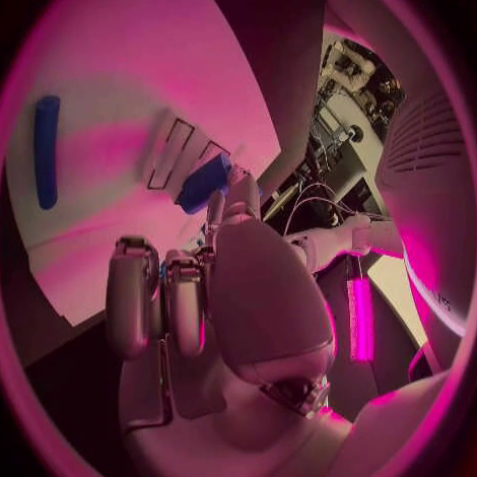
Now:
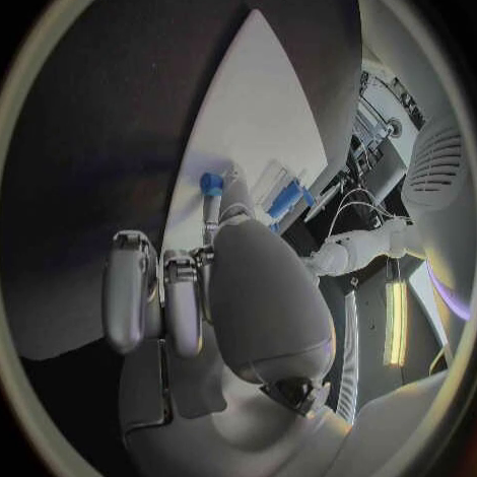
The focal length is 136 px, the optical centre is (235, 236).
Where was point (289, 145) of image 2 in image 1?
[199, 91]
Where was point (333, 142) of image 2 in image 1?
[287, 119]
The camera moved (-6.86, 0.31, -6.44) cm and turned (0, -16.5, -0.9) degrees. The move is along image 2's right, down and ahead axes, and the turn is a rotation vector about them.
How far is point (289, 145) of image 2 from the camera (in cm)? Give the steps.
In image 1: (199, 91)
Lens distortion: too large to triangulate
Estimated depth ≈ 14.5 cm
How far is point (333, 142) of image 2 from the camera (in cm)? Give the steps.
In image 1: (287, 119)
Lens distortion: too large to triangulate
Estimated depth ≈ 22.4 cm
